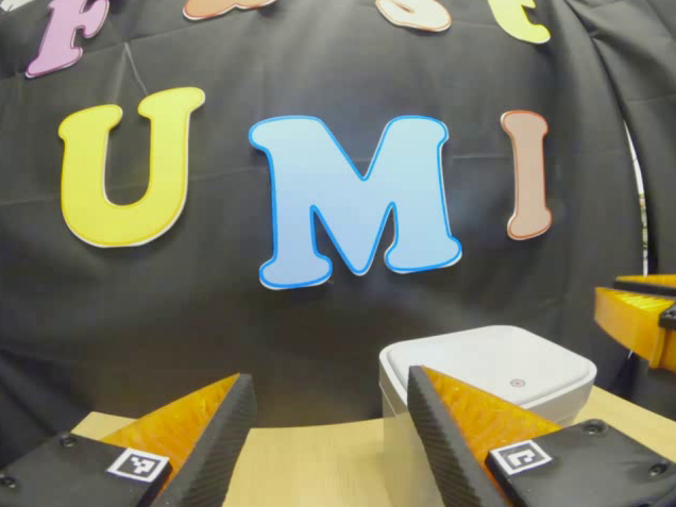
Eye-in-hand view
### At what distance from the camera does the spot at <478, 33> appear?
I'd estimate 65.3cm.

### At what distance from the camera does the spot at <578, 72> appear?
I'd estimate 70.1cm.

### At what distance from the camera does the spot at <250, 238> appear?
I'd estimate 59.7cm.

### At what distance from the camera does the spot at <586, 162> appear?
I'd estimate 72.9cm.

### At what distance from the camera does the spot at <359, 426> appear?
I'd estimate 64.4cm.

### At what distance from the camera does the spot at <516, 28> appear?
I'd estimate 67.0cm.

